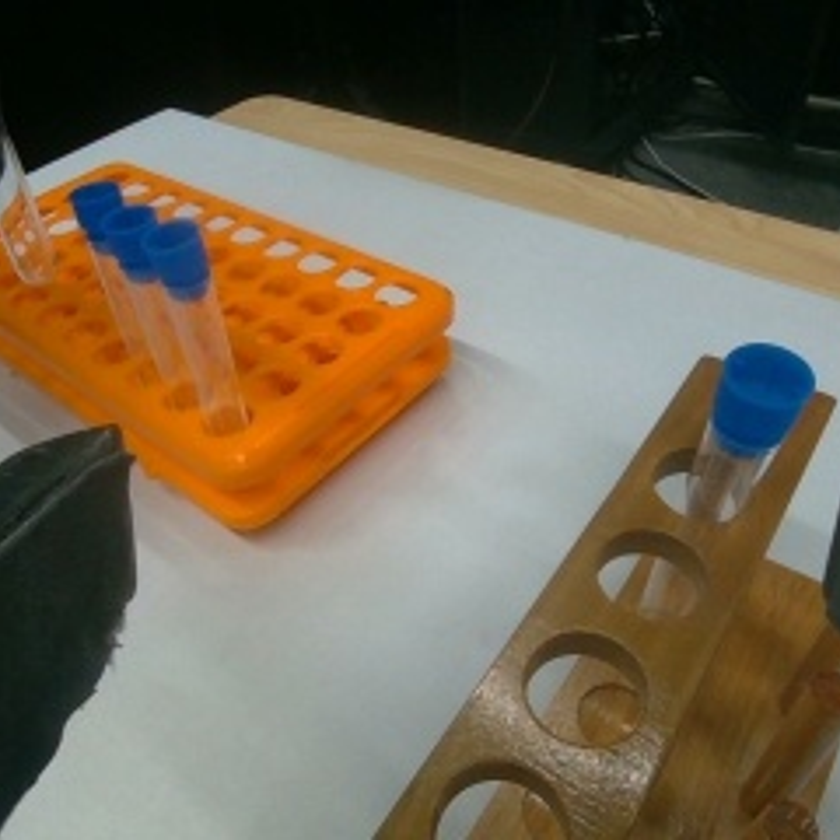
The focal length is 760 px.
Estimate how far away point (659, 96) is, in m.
1.847
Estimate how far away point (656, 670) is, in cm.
14.2
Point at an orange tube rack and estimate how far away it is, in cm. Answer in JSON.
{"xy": [337, 320], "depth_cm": 29.7}
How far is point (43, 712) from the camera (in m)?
0.070
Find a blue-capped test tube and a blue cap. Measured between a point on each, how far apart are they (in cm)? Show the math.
Blue-capped test tube: at (173, 243), depth ≈ 21.6 cm
Blue cap: at (764, 386), depth ≈ 13.9 cm
Difference across the image ≈ 13.9 cm
Depth difference = 21.6 - 13.9 = 7.7 cm
Distance = √(difference across the image² + depth difference²) = √(13.9² + 7.7²) = 15.9 cm
